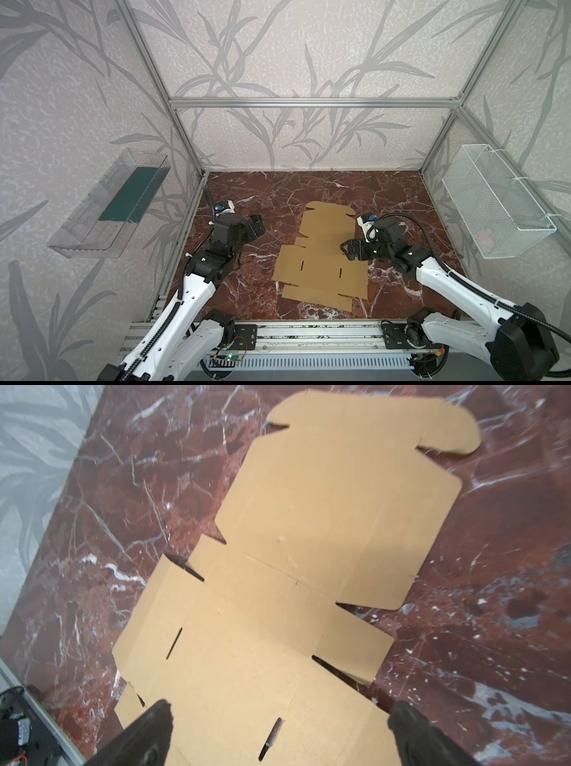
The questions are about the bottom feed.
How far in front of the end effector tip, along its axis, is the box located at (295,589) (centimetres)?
Looks like 13.6 cm.
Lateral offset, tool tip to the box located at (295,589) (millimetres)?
15 mm right, more or less.
